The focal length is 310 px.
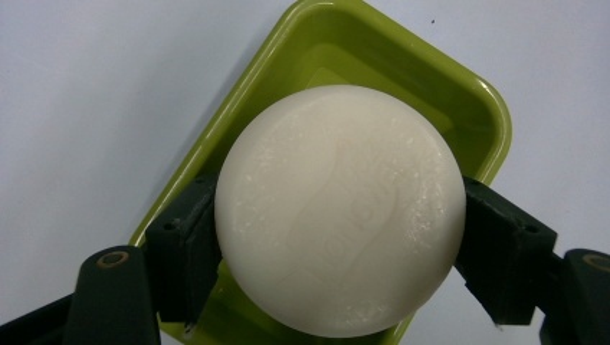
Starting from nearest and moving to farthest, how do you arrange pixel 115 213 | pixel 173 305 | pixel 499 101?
pixel 173 305
pixel 499 101
pixel 115 213

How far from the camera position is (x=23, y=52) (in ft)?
0.450

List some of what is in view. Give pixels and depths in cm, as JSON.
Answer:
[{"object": "round white soap bar", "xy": [338, 209], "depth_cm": 7.2}, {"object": "green soap dish", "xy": [497, 122], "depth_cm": 11.1}]

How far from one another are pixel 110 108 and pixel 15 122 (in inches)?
1.57

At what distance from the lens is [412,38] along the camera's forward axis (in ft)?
0.368

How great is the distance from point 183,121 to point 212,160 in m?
0.042

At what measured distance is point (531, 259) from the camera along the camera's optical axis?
2.59 inches

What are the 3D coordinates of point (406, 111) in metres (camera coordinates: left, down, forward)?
(-0.025, -0.015, 0.076)

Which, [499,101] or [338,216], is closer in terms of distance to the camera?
[338,216]

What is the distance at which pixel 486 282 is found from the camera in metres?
0.075

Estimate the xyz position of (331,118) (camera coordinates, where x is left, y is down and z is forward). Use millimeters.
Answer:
(-7, -13, 74)

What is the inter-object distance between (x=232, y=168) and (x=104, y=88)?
0.101 m

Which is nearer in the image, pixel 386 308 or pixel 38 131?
pixel 386 308

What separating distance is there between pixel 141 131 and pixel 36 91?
0.049m

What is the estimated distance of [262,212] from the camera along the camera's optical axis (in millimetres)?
73

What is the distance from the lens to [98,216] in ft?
0.434

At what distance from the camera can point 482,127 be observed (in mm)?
115

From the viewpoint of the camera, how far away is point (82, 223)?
0.132 metres
